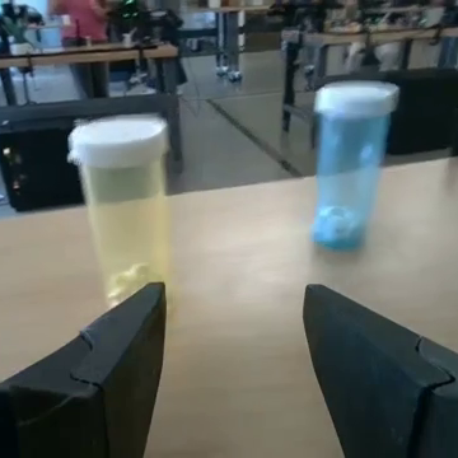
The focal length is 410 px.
If the arms must not cross, with one working from the image's left and the other from its right, which object goes to the left arm, the yellow bottle seen at (118, 145) or the light blue bottle seen at (356, 103)? the yellow bottle
To keep clear of the light blue bottle seen at (356, 103), which way should the gripper head, left or right, from the camera's view? left
If the image were cropped to keep only x < width / 2, would the yellow bottle seen at (118, 145) be cut out? no
